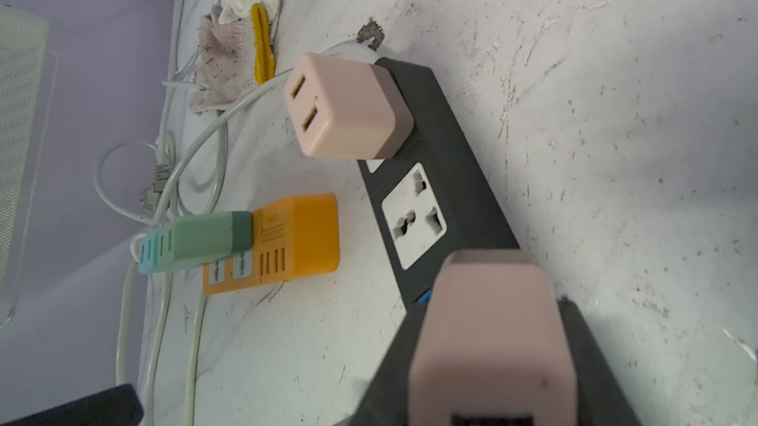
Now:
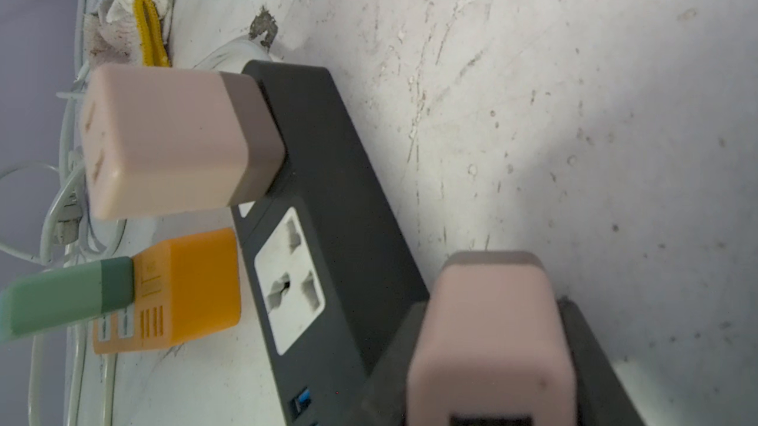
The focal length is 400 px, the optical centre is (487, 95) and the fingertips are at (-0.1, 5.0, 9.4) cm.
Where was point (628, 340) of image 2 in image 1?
[667, 257]
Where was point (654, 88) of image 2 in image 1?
[691, 86]
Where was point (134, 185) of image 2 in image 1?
[334, 132]
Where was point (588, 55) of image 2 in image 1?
[645, 63]
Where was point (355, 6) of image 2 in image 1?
[456, 21]
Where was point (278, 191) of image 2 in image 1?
[405, 152]
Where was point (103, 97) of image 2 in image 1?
[311, 71]
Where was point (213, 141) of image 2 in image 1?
[375, 109]
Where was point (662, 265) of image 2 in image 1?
[693, 204]
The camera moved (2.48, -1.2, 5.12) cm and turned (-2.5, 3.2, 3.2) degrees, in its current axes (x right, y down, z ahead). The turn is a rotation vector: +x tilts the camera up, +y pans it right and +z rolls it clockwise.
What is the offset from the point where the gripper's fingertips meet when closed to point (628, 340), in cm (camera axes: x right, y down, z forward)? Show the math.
Match in image 1: (667, 257)
Lens distortion: small
With the camera's turn undone = (667, 257) rotated by (2.5, -3.2, -3.2) degrees = (646, 224)
Shift in y = 224 - 340 = -116 px
Pixels from centre = 224 - 95 = 129 px
Depth = (focal length × move down - pixels from centre × move ahead) / shift = (400 × (-1.2) - 129 × 5.12) / (-116) = (-480 - 660.48) / (-116) = -1140.48 / (-116) = 9.8 cm
Right of the camera ≈ 3.5 cm
Down from the camera ≈ 5.7 cm
Offset = (right, down, depth) - fingertips = (3.5, 5.7, 9.8) - (-0.1, 5.0, 9.4) = (3.6, 0.7, 0.4) cm
Between the fingers? maybe
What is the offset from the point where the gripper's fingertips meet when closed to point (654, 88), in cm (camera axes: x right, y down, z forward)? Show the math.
Match in image 1: (691, 86)
Lens distortion: small
With the camera's turn undone = (691, 86) rotated by (2.5, -3.2, -3.2) degrees = (663, 58)
Shift in y = 58 - 88 = -30 px
Pixels from centre = 58 - 95 = -37 px
Depth = (focal length × move down - pixels from centre × move ahead) / shift = (400 × (-1.2) - (-37) × 5.12) / (-30) = (-480 - (-189.44)) / (-30) = -290.56 / (-30) = 9.7 cm
Right of the camera = (x - centre x) × depth / focal length = (654 - 487) × 9.7 / 400 = 4.0 cm
Down from the camera = (y - centre y) × depth / focal length = (88 - 95) × 9.7 / 400 = -0.2 cm
Offset = (right, down, depth) - fingertips = (4.0, -0.2, 9.7) - (-0.1, 5.0, 9.4) = (4.1, -5.2, 0.3) cm
Between the fingers? no
